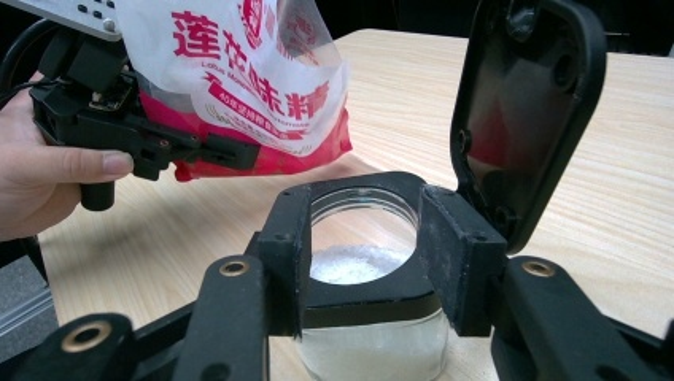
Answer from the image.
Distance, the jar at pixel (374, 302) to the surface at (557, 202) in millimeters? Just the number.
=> 197
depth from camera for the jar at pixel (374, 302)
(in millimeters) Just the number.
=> 119
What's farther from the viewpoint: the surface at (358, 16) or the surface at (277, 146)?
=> surface at (358, 16)
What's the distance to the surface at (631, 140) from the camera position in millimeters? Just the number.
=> 287
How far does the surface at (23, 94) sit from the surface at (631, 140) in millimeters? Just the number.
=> 452
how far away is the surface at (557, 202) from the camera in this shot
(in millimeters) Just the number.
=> 248
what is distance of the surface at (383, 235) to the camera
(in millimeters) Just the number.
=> 252
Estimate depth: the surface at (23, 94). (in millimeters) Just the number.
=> 219
